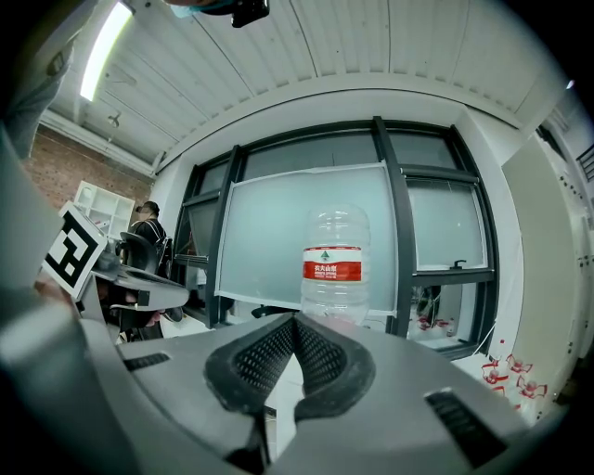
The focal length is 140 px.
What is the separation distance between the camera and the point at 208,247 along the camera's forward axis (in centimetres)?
137.5

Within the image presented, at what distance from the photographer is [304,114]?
110.7cm

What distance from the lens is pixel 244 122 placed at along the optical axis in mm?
1194

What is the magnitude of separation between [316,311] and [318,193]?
3.087ft

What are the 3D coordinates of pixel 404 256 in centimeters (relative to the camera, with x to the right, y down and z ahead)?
(70.1, 8.7, 78.5)

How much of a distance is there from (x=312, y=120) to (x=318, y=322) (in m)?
1.708

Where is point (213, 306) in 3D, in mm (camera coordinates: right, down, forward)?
(-835, 633, 1208)

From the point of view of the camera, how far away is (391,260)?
0.870 meters

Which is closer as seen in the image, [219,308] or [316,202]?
[316,202]

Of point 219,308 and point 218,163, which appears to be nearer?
point 219,308

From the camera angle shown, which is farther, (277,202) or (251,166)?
(251,166)

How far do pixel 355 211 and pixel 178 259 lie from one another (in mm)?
1991

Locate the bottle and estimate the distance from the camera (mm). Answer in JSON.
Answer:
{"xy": [333, 264], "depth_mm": 375}

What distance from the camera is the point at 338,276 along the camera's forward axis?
1.208 ft

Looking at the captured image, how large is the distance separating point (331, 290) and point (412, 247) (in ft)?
2.581

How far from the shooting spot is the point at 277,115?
1.126m

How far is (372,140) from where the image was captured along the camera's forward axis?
1085 mm

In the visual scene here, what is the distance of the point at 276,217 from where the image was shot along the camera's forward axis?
3.869 ft
